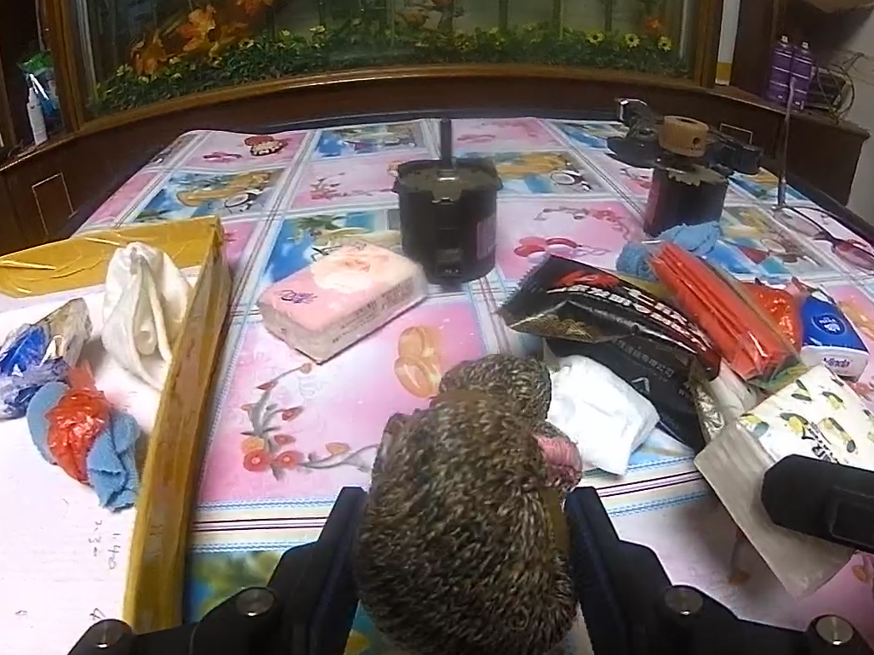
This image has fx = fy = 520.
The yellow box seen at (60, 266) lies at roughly 27.2 cm from the camera.
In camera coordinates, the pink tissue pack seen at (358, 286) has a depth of 26.1 cm.
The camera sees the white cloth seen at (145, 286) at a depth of 21.7 cm.
